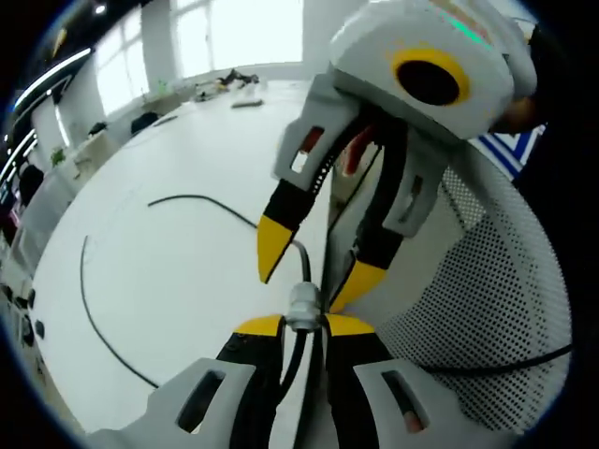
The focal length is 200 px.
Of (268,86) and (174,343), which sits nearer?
(174,343)

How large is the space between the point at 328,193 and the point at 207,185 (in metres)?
0.281

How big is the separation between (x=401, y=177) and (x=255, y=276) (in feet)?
0.814

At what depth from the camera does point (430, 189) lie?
8.5 cm

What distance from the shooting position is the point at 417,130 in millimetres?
78

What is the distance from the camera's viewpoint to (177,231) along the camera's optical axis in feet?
1.098

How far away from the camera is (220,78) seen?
1154mm

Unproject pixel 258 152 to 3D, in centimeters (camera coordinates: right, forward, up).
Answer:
(-12.2, 51.1, 20.2)

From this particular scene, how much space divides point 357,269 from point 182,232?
351mm

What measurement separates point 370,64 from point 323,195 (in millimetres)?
348

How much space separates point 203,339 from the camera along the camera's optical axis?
21.5 centimetres

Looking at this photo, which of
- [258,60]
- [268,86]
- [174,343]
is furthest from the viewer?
[258,60]

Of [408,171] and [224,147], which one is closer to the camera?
[408,171]

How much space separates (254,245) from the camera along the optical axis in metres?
0.317

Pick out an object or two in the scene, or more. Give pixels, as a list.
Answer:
- cable gland (301, 303)

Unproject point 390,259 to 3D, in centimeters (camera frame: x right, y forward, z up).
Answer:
(4.7, 9.8, -1.8)

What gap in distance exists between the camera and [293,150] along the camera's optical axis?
0.092 meters

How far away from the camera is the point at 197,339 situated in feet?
0.700
